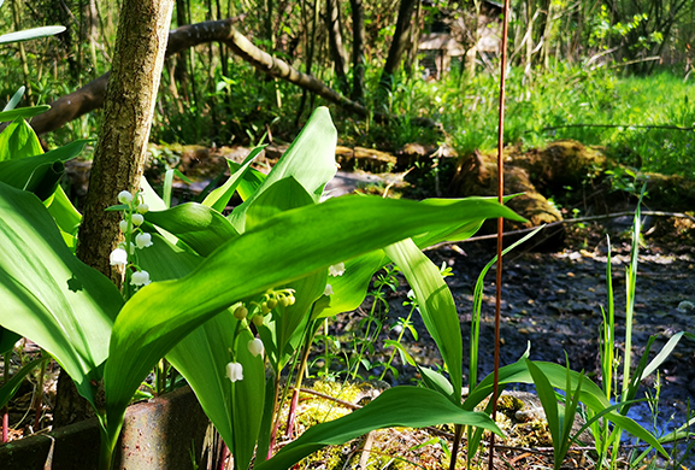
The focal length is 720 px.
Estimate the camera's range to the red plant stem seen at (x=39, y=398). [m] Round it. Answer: 0.45
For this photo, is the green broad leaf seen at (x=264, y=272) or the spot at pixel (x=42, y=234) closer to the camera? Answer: green broad leaf seen at (x=264, y=272)
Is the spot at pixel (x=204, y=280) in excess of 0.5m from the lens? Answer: No
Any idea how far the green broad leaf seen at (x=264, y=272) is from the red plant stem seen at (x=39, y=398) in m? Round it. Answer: 0.25
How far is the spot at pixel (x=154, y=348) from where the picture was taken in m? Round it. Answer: 0.31
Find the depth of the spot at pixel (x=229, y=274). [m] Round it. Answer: 0.28
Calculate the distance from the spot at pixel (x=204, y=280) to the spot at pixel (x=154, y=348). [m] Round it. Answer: 0.05
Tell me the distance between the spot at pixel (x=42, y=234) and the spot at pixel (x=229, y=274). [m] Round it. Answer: 0.11
